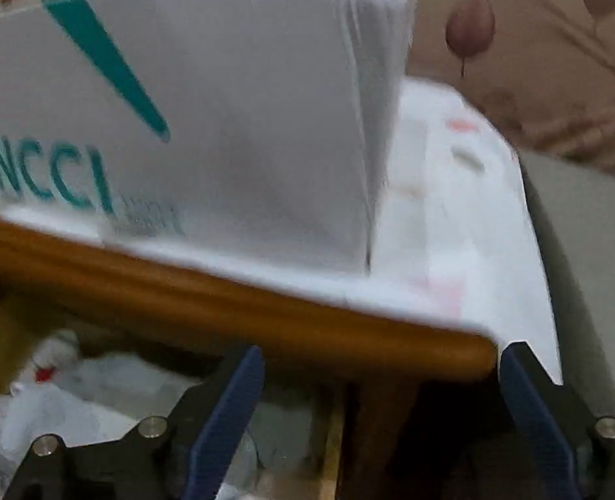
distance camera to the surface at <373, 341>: 16 cm
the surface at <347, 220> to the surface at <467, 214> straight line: 10 cm
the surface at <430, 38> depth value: 41 cm
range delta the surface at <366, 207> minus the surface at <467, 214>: -6 cm
